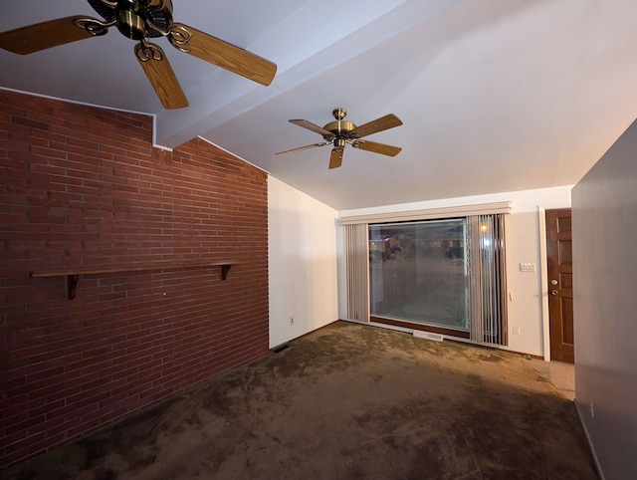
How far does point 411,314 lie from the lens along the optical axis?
4402 mm

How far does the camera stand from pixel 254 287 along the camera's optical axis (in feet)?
11.3

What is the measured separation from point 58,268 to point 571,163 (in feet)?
15.2

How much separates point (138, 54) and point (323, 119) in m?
1.47

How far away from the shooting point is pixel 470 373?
2920 mm

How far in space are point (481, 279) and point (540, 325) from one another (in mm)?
823

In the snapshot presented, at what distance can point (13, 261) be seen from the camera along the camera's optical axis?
1.86m

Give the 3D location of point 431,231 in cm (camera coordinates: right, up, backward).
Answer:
(179, 13, -421)

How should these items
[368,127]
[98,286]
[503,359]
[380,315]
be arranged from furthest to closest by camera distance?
[380,315] > [503,359] > [98,286] > [368,127]

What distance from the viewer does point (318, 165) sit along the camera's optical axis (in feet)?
10.7

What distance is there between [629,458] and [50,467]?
336cm

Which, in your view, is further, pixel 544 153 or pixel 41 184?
pixel 544 153

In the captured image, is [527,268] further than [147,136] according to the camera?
Yes

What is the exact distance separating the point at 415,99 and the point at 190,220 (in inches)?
95.1

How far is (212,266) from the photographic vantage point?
119 inches

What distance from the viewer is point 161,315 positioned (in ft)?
8.49

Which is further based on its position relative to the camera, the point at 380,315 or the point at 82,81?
the point at 380,315

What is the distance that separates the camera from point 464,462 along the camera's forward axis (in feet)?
5.82

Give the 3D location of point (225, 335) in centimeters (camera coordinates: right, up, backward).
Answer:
(-109, -111, -311)

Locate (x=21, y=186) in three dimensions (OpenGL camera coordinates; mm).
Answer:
(-2123, 380, -1899)

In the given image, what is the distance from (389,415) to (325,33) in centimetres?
276

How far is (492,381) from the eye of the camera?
275 centimetres

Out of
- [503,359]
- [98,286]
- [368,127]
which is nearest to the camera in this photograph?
[368,127]
